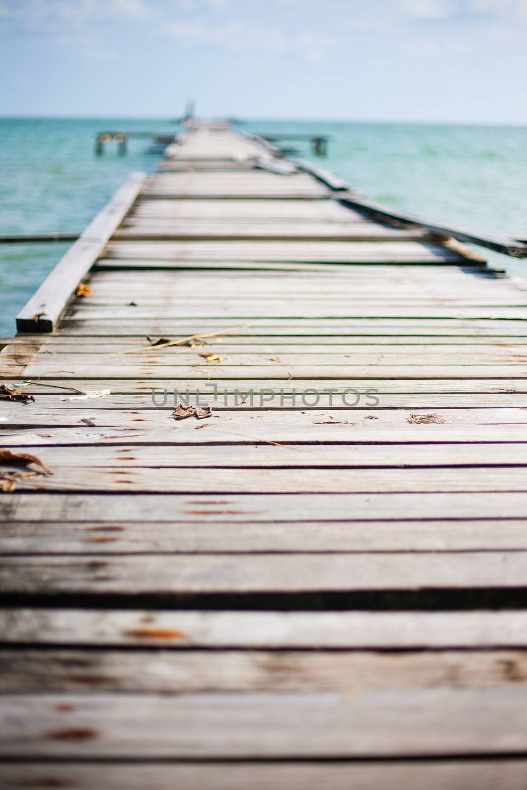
- Please estimate the real-world length of the weathered wooden plank near (284, 251), taking its longest visible dimension. Use a full sentence.
- The overall length of the weathered wooden plank near (284, 251) works out to 1.65 metres.
- How much distance separates the camera from the weathered wooden plank near (284, 251)? Use a full sentence.
- Relative to the camera, the weathered wooden plank near (284, 251) sits at a depth of 4.31 metres.
